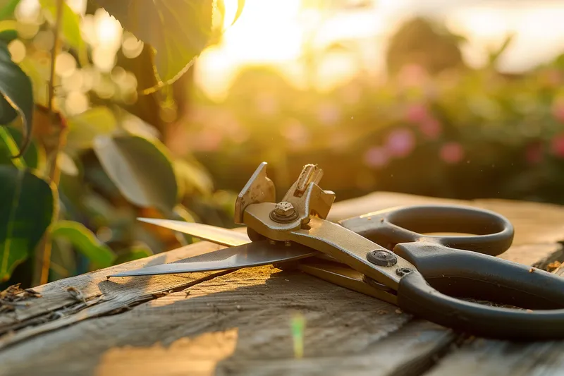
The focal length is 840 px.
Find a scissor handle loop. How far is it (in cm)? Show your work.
Pixel: (436, 221)
Edge pixels: (340, 223), (514, 231)
Size in the image = √((514 - 340)² + (231 - 223)²) = 174 px
Actual size ≈ 8.1 cm
Distance = focal length × actual size / size in the image = 840 × 8.1 / 174 = 39.1 cm
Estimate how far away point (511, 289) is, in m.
0.32
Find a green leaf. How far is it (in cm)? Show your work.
Pixel: (139, 170)
Edge pixels: (99, 135), (175, 202)
Size in the image = √((175 - 99)² + (202 - 135)²) = 101 px
Actual size ≈ 5.1 cm
Distance = focal length × actual size / size in the image = 840 × 5.1 / 101 = 42.4 cm
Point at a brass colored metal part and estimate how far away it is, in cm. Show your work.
Pixel: (326, 242)
Edge pixels: (244, 211), (414, 269)
Size in the image = √((414 - 244)² + (269 - 211)²) = 180 px
Actual size ≈ 7.3 cm
Distance = focal length × actual size / size in the image = 840 × 7.3 / 180 = 34.1 cm
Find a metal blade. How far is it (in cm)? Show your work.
Pixel: (230, 259)
Edge pixels: (108, 276), (316, 250)
Size in the image = √((316 - 108)² + (276 - 250)²) = 210 px
Actual size ≈ 8.5 cm
Distance = focal length × actual size / size in the image = 840 × 8.5 / 210 = 34.0 cm
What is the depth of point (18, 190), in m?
0.38
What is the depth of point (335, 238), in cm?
34.2
